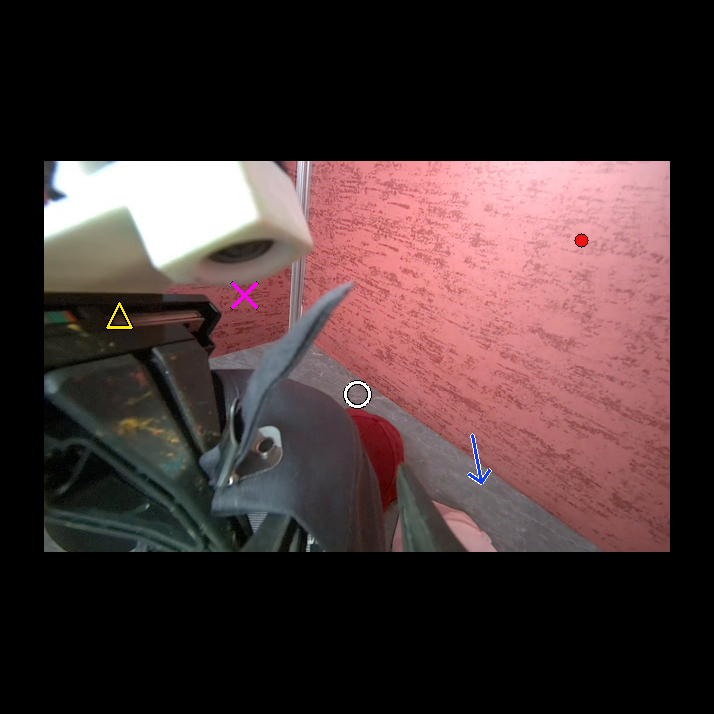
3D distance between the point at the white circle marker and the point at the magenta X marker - 48 centimetres
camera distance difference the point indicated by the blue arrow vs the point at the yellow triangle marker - 42 centimetres
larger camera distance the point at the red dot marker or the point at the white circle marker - the point at the white circle marker
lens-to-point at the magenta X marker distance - 73 centimetres
